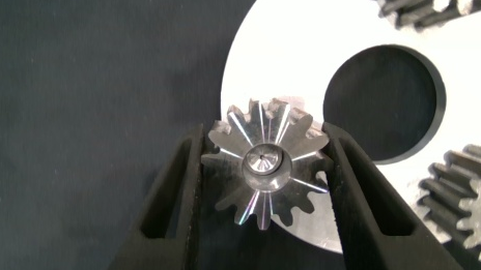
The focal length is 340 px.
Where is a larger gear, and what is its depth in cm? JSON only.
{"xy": [269, 161], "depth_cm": 10.7}
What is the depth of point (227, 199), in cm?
10.9
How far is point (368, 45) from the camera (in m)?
0.14
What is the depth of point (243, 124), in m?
0.11
